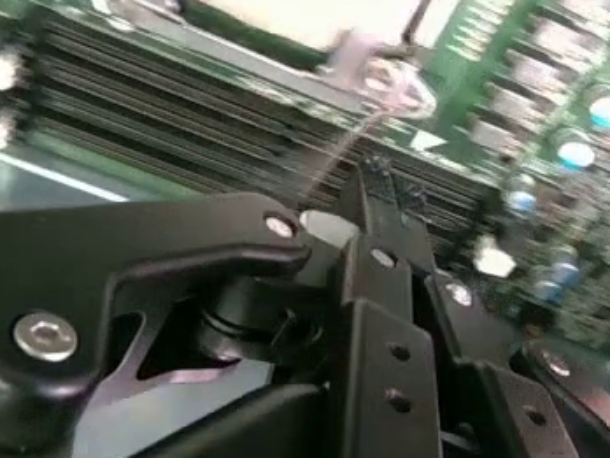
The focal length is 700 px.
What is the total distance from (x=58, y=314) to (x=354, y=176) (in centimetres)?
8.8

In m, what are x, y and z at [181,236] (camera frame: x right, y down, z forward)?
(-0.017, 0.001, 0.098)

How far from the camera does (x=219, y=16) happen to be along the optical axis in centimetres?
17.6

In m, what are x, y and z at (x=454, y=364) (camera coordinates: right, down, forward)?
(0.022, 0.020, 0.102)

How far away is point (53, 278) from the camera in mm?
80

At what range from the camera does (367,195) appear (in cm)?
14.2

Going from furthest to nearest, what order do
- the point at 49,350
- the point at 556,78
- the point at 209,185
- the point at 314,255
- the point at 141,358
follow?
the point at 209,185
the point at 556,78
the point at 314,255
the point at 141,358
the point at 49,350

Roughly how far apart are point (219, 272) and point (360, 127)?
10.7 cm

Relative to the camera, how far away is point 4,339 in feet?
0.227

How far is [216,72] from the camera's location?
19.1 cm

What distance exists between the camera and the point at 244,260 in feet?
0.337

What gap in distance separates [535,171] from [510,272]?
4.1 centimetres

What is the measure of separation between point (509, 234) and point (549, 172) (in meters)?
0.023

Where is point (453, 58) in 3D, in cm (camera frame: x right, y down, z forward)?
(3.9, -4.4, 18.2)

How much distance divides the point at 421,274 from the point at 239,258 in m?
0.038

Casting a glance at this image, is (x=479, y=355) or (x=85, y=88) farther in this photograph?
(x=85, y=88)

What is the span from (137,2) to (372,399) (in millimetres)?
135

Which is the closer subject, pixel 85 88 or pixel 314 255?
pixel 314 255

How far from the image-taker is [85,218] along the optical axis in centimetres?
9.2

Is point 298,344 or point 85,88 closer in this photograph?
point 298,344

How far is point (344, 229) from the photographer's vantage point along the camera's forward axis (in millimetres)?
133

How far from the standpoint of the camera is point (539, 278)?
22.2 centimetres

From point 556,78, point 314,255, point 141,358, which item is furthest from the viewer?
point 556,78
